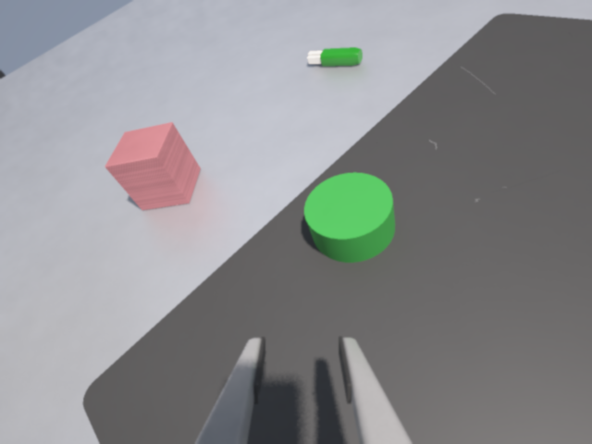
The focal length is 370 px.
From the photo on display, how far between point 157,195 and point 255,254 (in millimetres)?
103

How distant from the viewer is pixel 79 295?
256 mm

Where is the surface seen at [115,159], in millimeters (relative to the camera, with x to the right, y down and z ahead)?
(-130, -45, 264)

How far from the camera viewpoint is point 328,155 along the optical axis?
281 mm

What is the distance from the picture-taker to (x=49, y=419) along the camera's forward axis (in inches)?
7.94

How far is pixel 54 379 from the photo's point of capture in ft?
0.713

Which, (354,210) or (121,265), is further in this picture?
(121,265)

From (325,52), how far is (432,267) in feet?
0.837

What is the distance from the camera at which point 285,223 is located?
0.246m

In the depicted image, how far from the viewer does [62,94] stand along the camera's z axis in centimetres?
51.6

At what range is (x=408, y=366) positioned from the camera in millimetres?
169

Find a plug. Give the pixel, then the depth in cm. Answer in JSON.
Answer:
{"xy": [336, 56], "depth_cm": 35.5}

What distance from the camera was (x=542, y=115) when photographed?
247mm

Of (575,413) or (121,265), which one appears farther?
(121,265)

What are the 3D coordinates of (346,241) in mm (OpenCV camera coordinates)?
(27, 11, 197)

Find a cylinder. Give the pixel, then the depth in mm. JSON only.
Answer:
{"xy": [351, 216], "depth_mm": 204}

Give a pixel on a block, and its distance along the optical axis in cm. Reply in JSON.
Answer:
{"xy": [154, 166], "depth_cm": 26.0}

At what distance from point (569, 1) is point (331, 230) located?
32.9 centimetres

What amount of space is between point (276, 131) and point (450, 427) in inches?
9.79

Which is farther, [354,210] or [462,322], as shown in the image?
[354,210]
